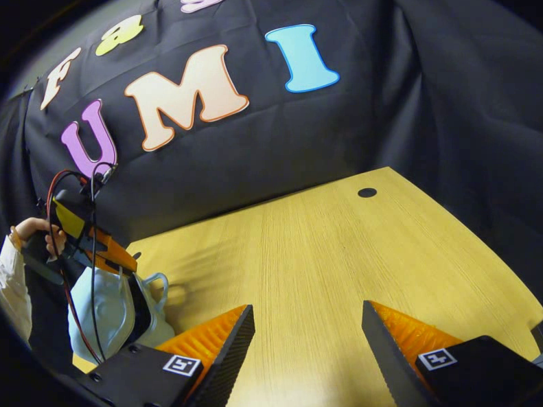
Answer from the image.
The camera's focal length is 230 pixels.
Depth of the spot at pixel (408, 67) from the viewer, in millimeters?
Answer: 515 mm
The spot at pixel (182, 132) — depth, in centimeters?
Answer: 65 cm
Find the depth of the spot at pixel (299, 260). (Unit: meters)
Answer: 0.46 m
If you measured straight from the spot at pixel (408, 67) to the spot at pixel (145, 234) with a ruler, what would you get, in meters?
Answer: 1.26 m
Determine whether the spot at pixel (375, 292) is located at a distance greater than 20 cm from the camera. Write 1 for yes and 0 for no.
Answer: 1
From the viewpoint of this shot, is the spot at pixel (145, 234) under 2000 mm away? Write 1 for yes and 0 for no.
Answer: 1
